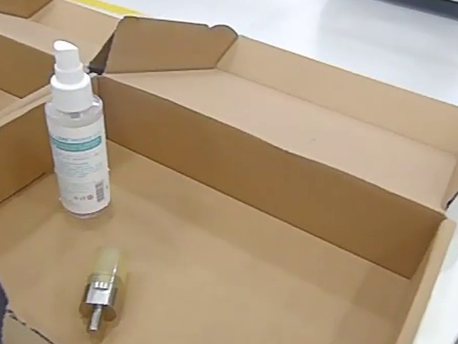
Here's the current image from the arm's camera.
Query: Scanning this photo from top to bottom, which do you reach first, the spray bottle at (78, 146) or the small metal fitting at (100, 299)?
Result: The spray bottle.
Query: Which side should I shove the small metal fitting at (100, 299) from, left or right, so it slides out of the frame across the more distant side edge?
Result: Left.
